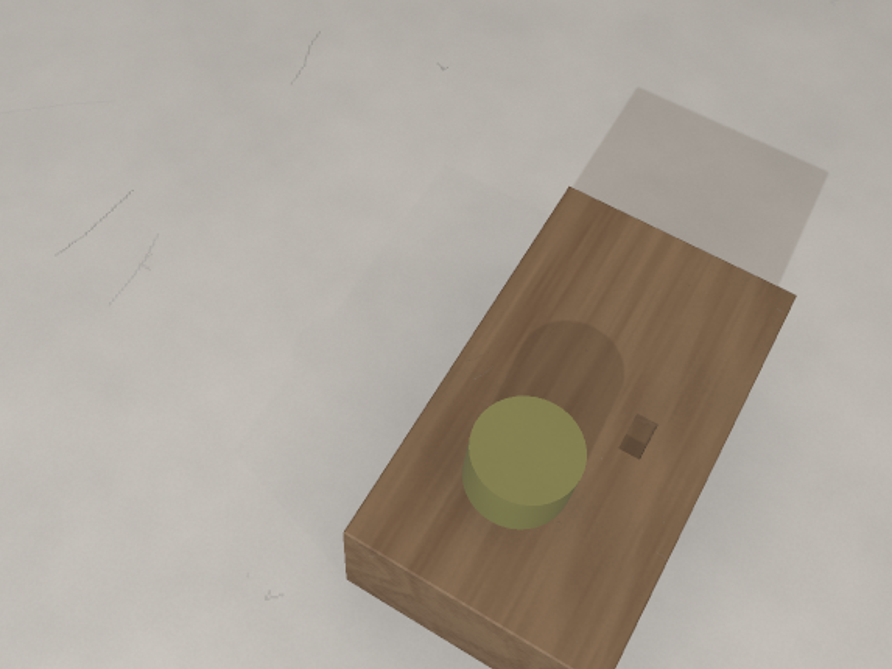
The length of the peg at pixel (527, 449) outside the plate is 2 centimetres.
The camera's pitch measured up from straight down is 29°.
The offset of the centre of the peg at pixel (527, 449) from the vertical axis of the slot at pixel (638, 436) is 3 centimetres.
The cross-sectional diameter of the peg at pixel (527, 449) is 3 centimetres.
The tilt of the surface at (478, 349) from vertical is 90°.
